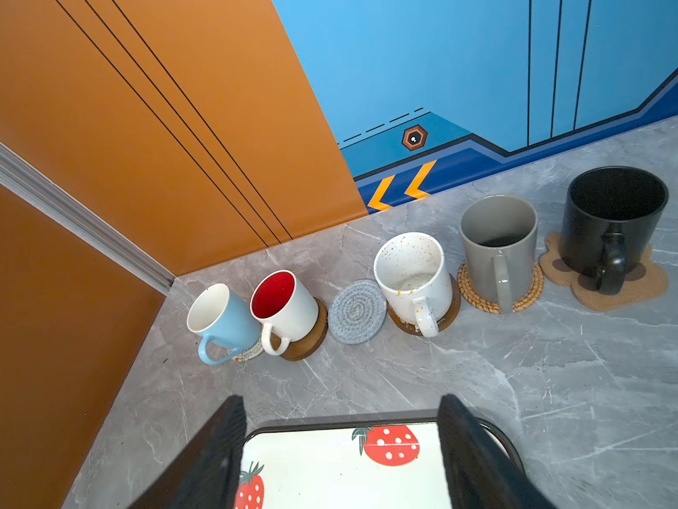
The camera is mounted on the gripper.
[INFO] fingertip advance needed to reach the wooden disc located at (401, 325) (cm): 25.9
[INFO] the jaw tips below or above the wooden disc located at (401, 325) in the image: below
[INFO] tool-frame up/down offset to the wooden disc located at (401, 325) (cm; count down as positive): 19.6
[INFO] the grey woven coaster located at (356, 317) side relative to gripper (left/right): right
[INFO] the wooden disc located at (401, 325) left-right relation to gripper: right
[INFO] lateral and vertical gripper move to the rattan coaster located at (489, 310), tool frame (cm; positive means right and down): (19.7, 15.8)
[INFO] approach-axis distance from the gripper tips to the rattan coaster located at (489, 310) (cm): 24.4
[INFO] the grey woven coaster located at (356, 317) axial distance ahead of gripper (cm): 30.3
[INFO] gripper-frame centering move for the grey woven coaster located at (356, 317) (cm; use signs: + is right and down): (2.2, 21.6)
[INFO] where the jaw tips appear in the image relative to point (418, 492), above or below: above
